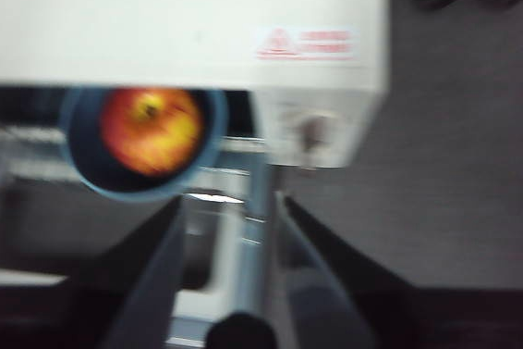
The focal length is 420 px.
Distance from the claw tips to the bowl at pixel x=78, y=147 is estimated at 0.204 meters.
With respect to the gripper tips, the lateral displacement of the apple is 0.057 meters to the left.
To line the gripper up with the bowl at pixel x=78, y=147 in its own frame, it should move 0.113 meters to the left and 0.052 meters down.
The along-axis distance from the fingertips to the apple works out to 0.153 meters.
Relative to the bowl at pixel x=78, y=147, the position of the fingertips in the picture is lower.
